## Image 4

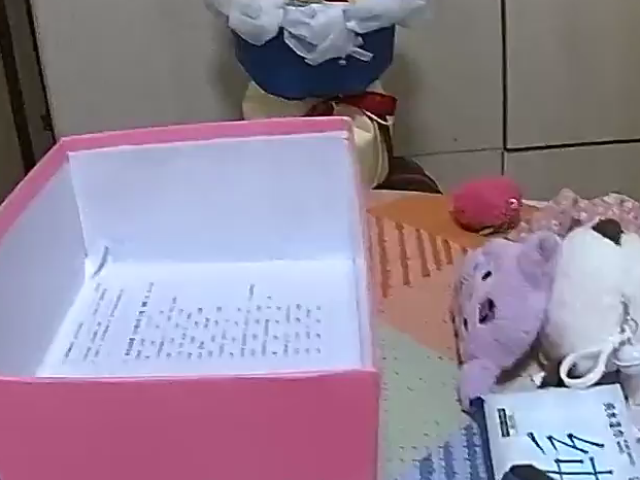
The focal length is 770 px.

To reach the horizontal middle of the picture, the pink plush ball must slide left.
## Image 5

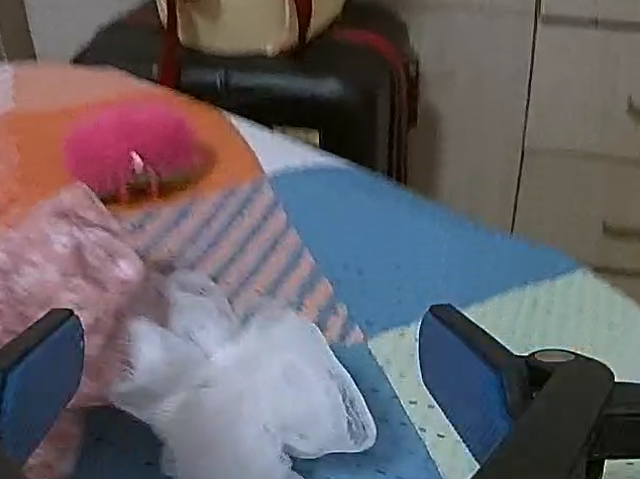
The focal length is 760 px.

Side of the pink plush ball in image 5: left.
